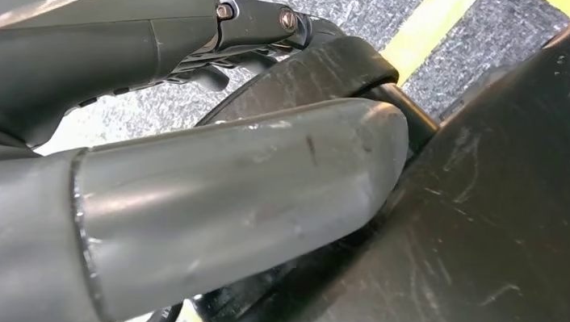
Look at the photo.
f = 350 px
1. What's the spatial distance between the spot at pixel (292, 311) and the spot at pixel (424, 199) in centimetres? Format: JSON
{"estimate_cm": 4.5}
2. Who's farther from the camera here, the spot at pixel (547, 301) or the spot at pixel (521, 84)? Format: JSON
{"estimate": "spot at pixel (521, 84)"}
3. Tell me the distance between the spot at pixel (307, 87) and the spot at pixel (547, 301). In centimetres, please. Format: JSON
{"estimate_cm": 8.3}
